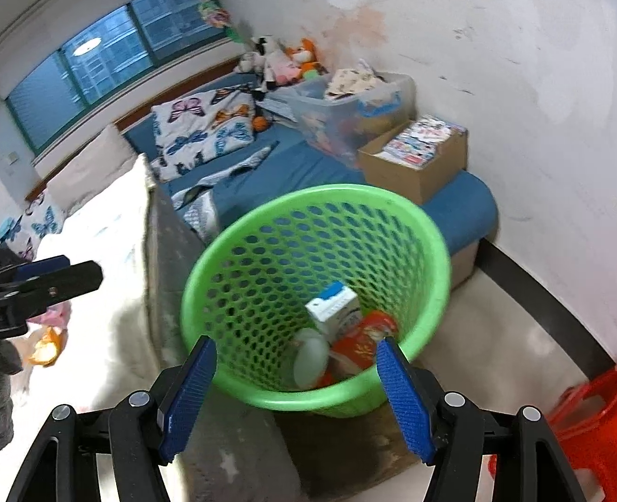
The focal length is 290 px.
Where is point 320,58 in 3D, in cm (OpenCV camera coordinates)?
(6.7, -90.0, 113.3)

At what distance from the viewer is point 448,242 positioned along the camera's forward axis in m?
0.66

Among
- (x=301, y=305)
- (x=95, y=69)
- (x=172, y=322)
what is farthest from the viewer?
(x=95, y=69)

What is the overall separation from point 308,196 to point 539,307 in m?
0.82

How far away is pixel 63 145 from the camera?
1.61 m

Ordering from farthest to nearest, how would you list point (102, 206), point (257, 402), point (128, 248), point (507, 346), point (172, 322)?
point (507, 346) > point (102, 206) > point (128, 248) > point (172, 322) > point (257, 402)

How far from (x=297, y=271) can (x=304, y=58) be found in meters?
1.19

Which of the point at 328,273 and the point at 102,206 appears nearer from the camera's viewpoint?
the point at 328,273

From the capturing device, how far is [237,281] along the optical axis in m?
0.36

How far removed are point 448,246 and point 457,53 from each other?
51.7 centimetres

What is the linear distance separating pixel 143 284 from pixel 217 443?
0.609ft

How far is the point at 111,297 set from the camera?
0.28m

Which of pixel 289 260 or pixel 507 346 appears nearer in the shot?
pixel 289 260

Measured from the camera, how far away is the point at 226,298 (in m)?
0.34

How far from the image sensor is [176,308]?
0.30 metres

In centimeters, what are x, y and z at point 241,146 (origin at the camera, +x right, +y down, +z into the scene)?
(-33.3, -52.7, 135.8)

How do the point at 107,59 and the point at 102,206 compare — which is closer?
the point at 102,206

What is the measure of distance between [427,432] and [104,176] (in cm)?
176.4

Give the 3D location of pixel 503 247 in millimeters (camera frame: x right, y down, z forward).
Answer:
(615, -18, 761)

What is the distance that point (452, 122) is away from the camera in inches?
28.43

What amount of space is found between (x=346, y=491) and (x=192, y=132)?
1.62m

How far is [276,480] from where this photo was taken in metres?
0.26

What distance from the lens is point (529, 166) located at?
0.55 metres
